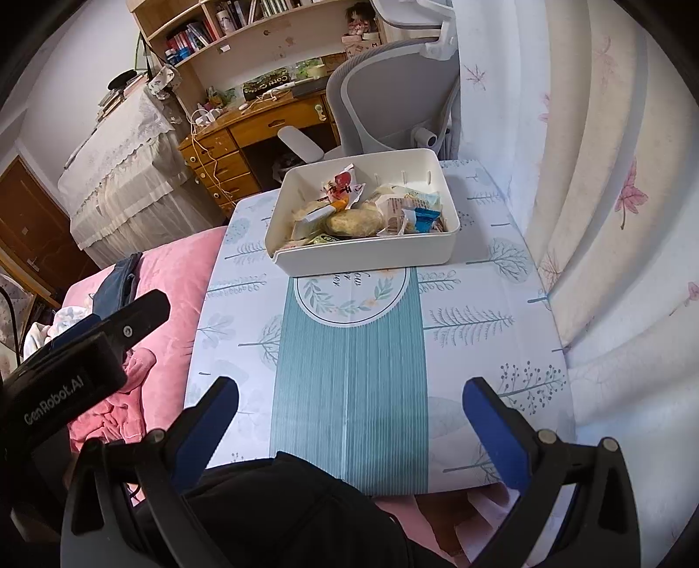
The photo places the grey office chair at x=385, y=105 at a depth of 54.1 cm.
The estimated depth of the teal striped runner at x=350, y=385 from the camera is 37.7 cm.
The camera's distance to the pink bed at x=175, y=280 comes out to 79.0 cm.
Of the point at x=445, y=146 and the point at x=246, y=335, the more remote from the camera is the point at x=445, y=146.
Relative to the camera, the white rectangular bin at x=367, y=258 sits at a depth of 42.5 cm.
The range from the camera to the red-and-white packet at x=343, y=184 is 51.4 cm.
